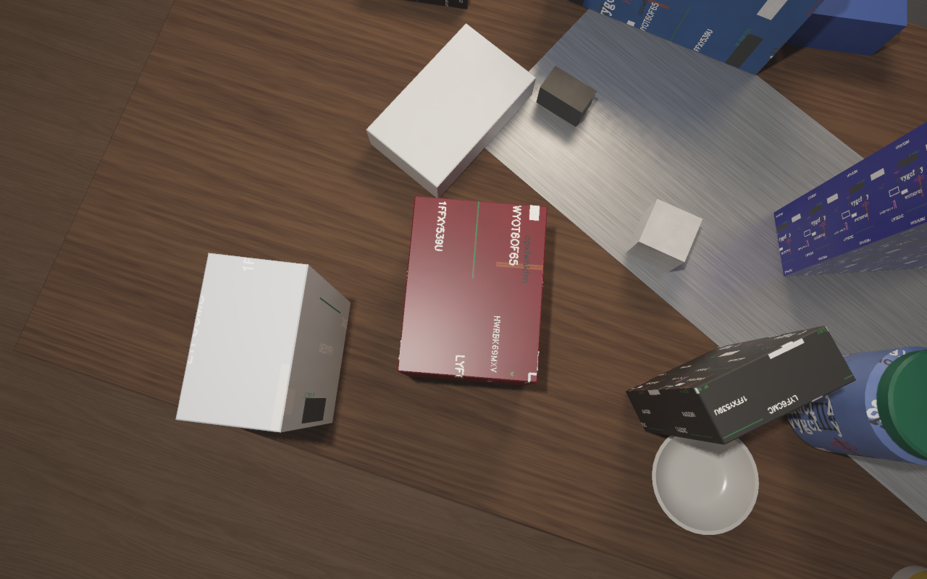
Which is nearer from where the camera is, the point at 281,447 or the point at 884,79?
the point at 884,79

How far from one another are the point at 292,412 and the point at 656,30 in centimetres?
47.3

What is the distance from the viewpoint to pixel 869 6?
54.0 centimetres

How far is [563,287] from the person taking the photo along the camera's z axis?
541mm

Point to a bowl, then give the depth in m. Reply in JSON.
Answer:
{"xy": [705, 483], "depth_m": 0.508}

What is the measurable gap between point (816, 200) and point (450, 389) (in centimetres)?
33.4

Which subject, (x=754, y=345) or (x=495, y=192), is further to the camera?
(x=495, y=192)

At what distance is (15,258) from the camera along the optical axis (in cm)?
131.9

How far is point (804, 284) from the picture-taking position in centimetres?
54.2

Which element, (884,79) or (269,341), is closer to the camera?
(269,341)

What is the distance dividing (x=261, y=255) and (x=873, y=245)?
1.588 ft

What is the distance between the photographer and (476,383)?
1.724ft

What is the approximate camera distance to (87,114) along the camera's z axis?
1.378 metres

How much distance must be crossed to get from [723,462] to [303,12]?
55.7 cm

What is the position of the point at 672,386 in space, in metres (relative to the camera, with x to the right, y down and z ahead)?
(0.143, 0.067, 0.419)

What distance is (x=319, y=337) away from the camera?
43.8cm

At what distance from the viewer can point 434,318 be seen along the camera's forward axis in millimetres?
447

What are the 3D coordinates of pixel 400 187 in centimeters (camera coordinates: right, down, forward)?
(-5.7, -9.3, 55.6)
